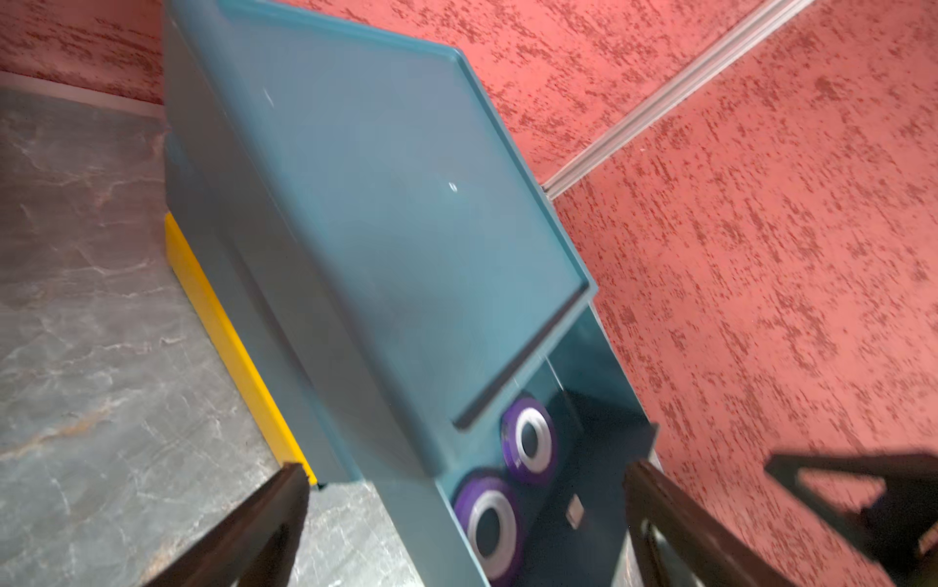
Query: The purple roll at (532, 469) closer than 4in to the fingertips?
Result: nope
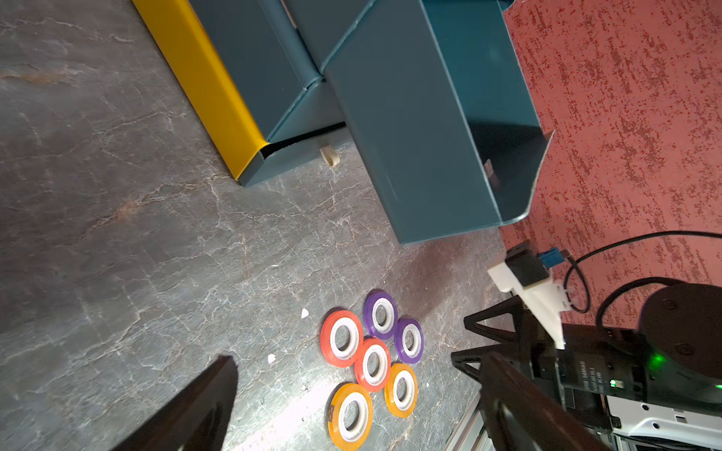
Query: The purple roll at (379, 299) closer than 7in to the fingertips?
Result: nope
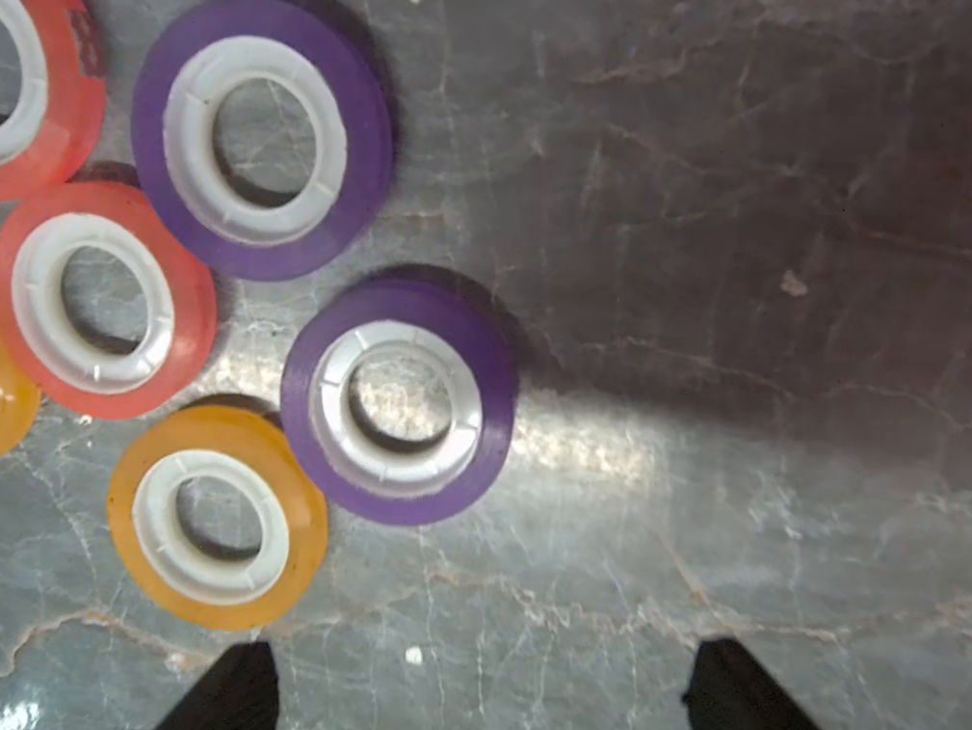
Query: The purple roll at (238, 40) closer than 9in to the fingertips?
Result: yep
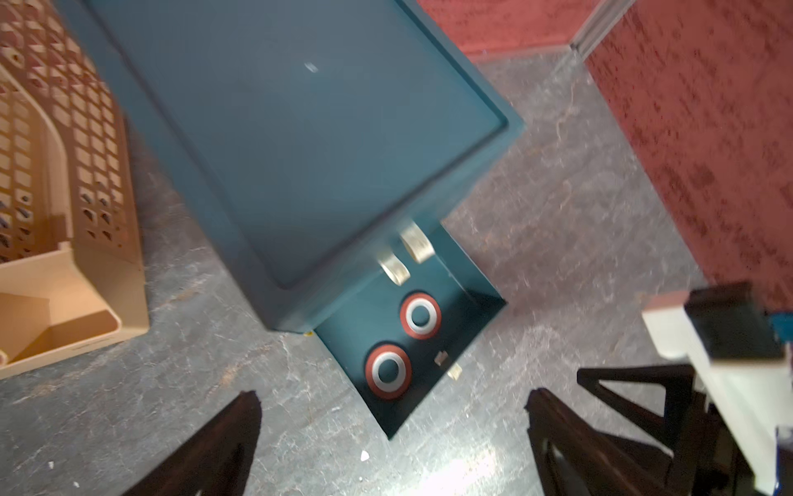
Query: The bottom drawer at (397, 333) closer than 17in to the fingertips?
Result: yep
